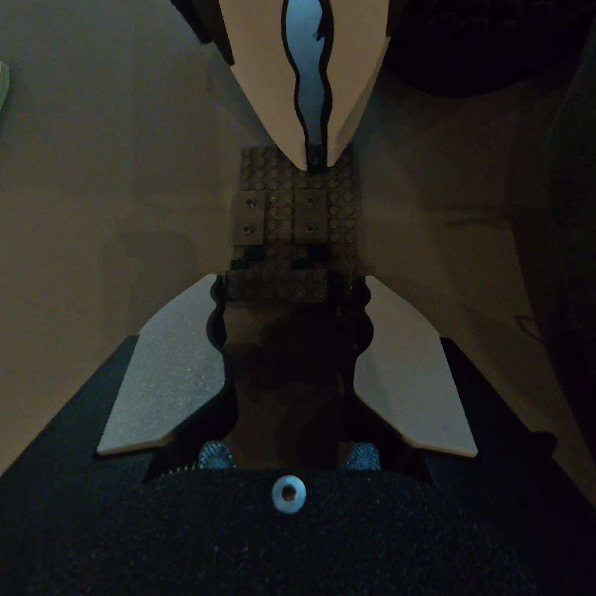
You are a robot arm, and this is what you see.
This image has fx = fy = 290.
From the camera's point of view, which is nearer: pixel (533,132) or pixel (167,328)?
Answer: pixel (167,328)
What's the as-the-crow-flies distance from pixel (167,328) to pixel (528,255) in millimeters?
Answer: 169 mm
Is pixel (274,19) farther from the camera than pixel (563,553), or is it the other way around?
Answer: pixel (274,19)
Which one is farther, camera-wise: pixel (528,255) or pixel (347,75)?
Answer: pixel (528,255)
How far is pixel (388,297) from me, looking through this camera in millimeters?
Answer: 109 mm
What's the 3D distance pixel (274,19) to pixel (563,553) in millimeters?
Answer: 164 mm
